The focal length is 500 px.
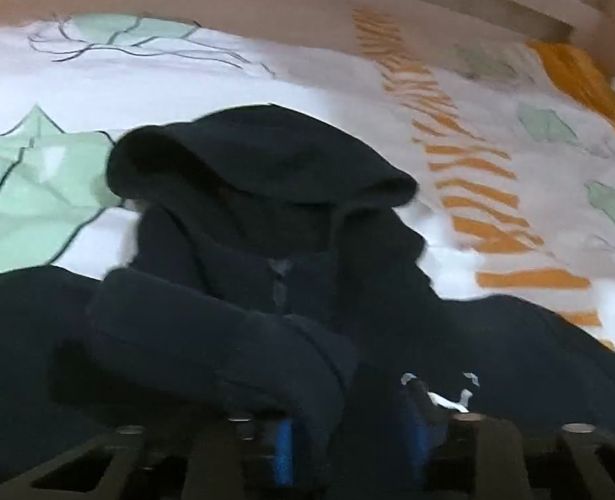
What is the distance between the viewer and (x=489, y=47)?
0.893m

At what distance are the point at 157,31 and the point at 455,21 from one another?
64.1cm

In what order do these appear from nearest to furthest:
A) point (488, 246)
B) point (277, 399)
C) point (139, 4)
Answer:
point (277, 399) → point (488, 246) → point (139, 4)

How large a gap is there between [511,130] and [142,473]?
63.5 centimetres

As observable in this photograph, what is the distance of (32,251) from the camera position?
282 millimetres

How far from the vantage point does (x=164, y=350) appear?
0.129 m

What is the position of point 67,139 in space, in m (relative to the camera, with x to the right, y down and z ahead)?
(-0.207, -0.096, 0.384)

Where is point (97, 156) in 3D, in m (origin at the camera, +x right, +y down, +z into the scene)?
(-0.170, -0.076, 0.371)

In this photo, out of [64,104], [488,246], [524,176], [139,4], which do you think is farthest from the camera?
[139,4]

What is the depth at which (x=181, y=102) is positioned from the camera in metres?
0.467

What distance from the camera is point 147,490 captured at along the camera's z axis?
0.078 meters

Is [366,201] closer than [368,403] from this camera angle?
No

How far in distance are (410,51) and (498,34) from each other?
12.20 inches

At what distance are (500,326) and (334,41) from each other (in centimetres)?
60.8

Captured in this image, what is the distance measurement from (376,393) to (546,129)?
569 millimetres

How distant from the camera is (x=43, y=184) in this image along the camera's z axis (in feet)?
1.103

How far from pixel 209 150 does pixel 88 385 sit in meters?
0.187

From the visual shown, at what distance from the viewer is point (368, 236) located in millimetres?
317

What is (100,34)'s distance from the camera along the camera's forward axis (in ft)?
1.959

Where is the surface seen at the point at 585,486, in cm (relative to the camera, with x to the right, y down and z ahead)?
(4.4, 3.8, 6.4)

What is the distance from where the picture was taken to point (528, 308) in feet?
0.956

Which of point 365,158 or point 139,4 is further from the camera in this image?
point 139,4

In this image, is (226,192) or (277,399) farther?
(226,192)
